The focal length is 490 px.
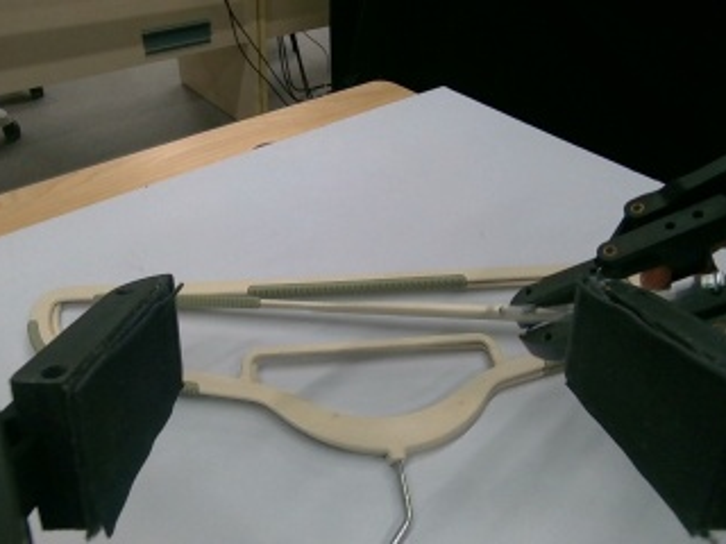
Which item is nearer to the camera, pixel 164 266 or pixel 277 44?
pixel 164 266

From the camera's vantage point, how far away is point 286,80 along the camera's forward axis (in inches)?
71.07

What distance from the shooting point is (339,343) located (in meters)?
0.302

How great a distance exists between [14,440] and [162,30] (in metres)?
1.547

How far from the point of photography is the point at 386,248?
381mm

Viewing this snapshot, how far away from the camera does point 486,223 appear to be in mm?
418

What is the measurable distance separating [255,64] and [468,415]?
1.588 meters

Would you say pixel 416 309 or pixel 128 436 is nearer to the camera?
pixel 128 436

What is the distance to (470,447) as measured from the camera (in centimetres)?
26.4

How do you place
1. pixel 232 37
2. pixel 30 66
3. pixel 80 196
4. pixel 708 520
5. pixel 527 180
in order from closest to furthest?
pixel 708 520 < pixel 80 196 < pixel 527 180 < pixel 30 66 < pixel 232 37

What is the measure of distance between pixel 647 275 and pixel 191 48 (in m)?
1.515

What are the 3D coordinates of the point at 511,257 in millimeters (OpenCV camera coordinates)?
(113, -11, 388)

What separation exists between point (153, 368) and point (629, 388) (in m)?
0.079

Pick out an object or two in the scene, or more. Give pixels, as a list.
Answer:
- hangers [352, 375]

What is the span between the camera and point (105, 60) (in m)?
1.279

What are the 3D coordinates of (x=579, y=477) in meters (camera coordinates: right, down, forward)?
(0.110, 0.105, 0.259)

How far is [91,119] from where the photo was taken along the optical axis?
1.724 m

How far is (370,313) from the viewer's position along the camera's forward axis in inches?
12.94
